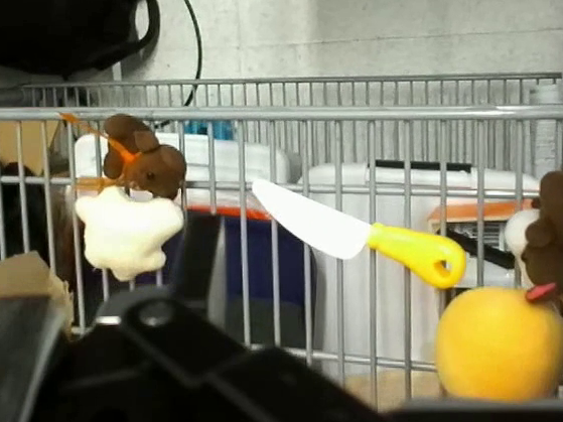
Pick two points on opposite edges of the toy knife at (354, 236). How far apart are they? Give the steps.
Real size: about 12.0 cm
Endpoints: (265, 208), (463, 270)
Size in the image = sqrt((463 - 265)^2 + (270 - 208)^2) = 207 px
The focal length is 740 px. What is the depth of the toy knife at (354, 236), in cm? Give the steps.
Depth = focal length * real size / size in the image = 740 * 12.0 / 207 = 42.9 cm
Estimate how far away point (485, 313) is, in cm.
36.9
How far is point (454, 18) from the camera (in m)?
1.097
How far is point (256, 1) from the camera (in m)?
1.176
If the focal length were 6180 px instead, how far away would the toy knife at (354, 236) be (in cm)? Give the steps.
Depth = focal length * real size / size in the image = 6180 * 12.0 / 207 = 358.3 cm
